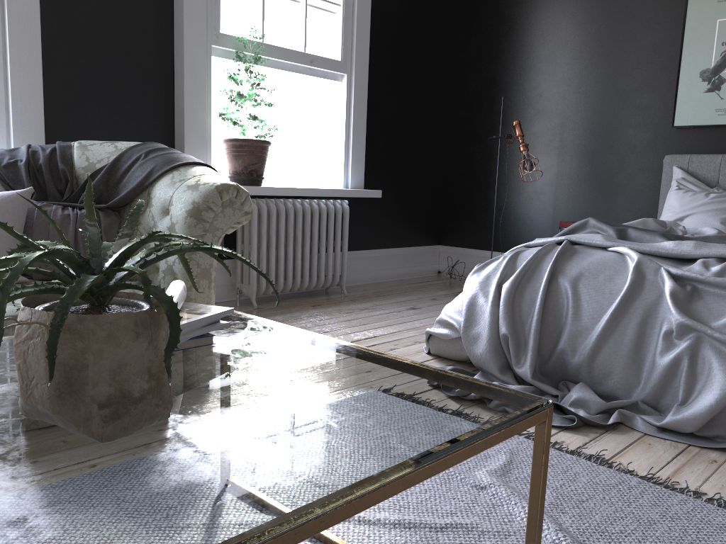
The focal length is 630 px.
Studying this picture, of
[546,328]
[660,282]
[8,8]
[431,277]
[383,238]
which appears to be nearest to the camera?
[660,282]

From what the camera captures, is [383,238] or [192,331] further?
[383,238]

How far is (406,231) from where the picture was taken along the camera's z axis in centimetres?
653

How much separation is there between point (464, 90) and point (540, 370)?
433cm

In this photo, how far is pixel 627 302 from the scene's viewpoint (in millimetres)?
2835

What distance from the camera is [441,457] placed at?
95 cm

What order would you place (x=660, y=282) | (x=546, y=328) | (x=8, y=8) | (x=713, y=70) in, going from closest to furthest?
(x=660, y=282) → (x=546, y=328) → (x=8, y=8) → (x=713, y=70)

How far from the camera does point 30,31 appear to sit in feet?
11.9

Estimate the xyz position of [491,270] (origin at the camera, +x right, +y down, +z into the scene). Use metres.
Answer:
(0.69, -0.08, 3.39)

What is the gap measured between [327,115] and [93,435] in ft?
17.1

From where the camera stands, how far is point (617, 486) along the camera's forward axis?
2066 mm

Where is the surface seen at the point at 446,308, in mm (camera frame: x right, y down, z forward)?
(465, 134, 3508)

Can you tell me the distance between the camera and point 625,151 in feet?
18.0

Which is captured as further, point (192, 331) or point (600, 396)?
point (600, 396)

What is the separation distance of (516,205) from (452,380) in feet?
17.2

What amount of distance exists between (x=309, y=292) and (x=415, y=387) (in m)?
4.34

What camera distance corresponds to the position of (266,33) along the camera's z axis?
486 centimetres

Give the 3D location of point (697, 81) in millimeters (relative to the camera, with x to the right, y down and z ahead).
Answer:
(2667, -1621, 5005)

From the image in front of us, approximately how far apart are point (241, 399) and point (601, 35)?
554 cm

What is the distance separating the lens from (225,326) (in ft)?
4.98

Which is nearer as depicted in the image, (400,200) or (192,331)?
(192,331)

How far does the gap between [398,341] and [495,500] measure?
2.00 metres

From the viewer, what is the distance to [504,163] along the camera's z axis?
6.32 meters
